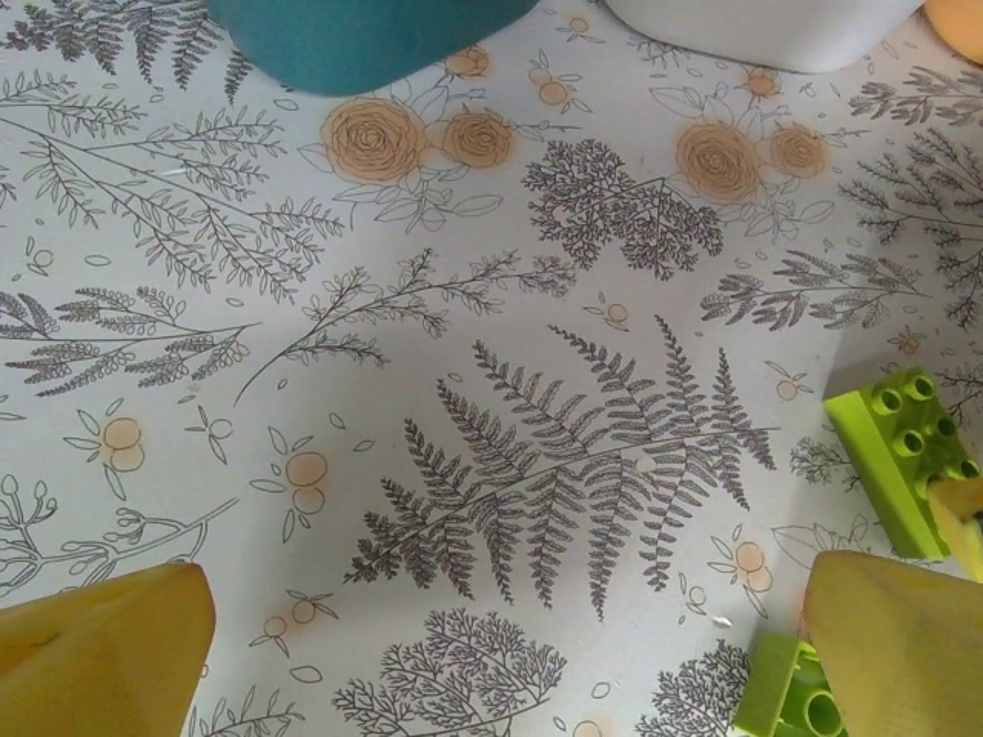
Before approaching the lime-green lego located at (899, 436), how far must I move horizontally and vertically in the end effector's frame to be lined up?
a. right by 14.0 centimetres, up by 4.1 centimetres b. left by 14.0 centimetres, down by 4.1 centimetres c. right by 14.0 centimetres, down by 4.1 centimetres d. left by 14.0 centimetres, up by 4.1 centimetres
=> c
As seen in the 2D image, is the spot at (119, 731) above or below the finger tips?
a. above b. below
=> b
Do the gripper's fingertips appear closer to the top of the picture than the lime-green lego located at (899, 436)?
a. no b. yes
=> a
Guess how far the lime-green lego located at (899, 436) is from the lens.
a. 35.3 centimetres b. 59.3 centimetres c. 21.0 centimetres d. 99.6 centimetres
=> c
